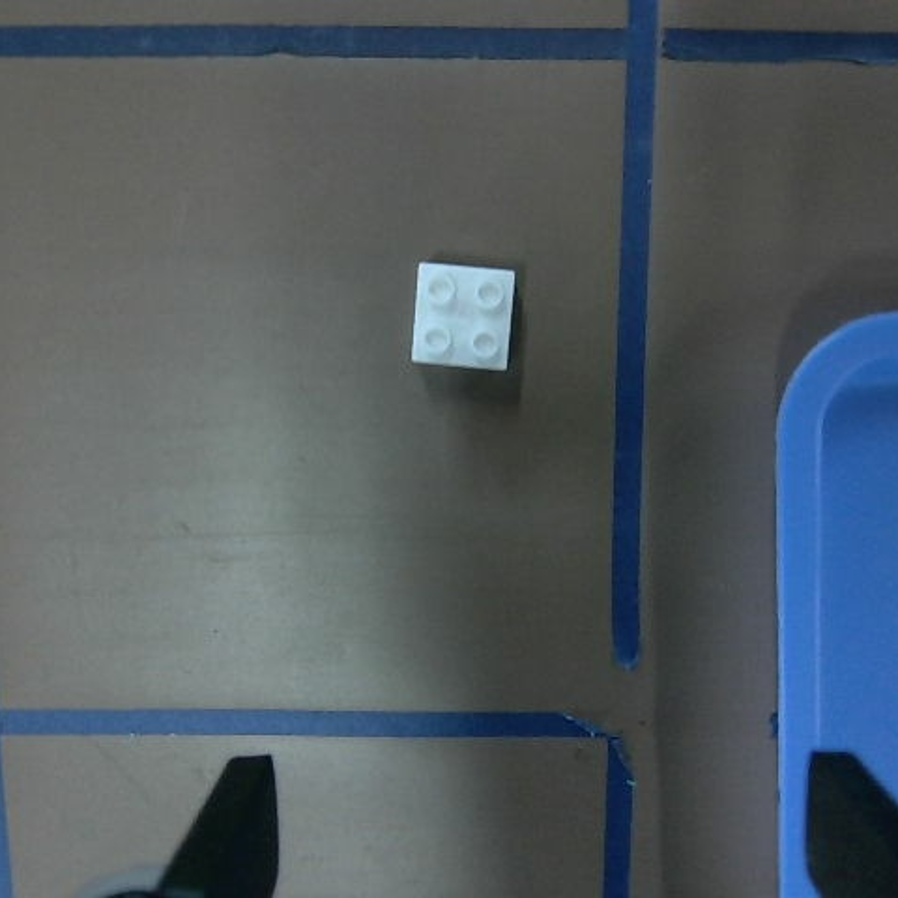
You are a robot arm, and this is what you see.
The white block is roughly 31 millimetres across.
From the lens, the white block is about 289 millimetres away.
